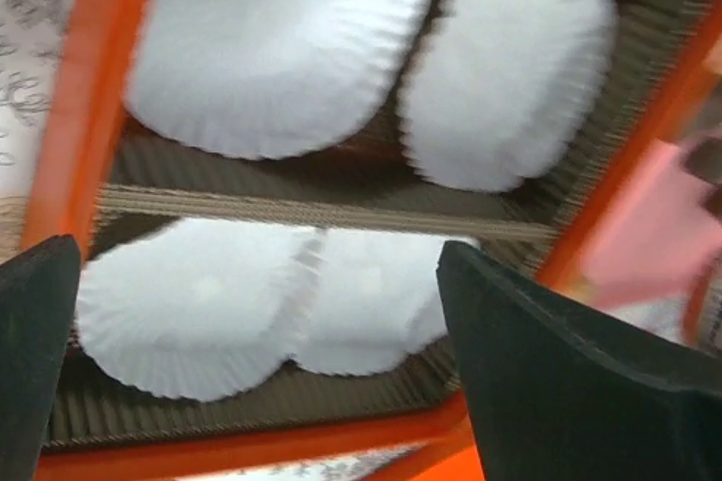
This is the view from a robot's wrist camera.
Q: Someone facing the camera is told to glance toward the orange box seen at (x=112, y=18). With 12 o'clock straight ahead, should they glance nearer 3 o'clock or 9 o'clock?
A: 3 o'clock
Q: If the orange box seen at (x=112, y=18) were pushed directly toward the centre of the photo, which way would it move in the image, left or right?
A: right
